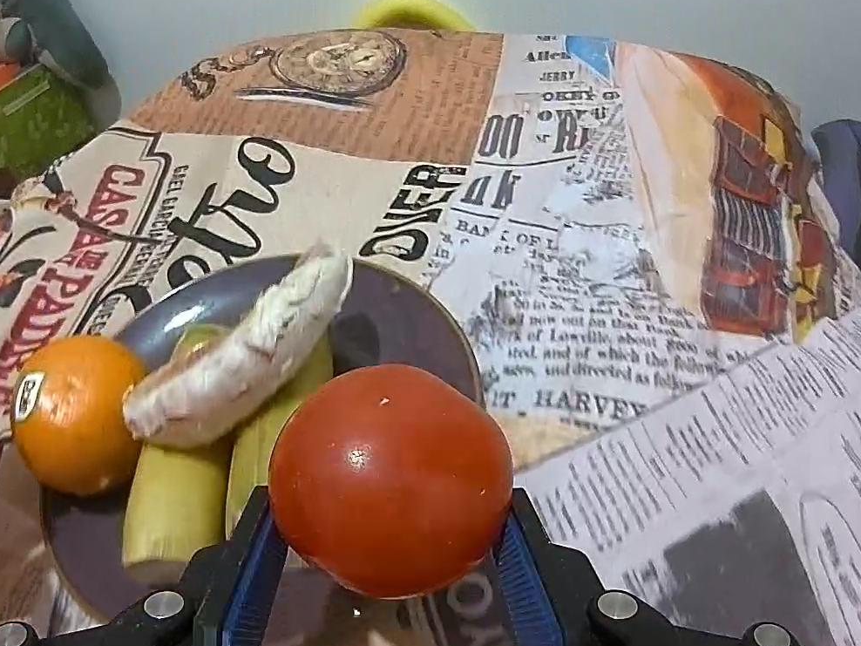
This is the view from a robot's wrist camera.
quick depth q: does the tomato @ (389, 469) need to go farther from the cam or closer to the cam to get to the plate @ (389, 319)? farther
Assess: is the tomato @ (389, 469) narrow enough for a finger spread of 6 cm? yes
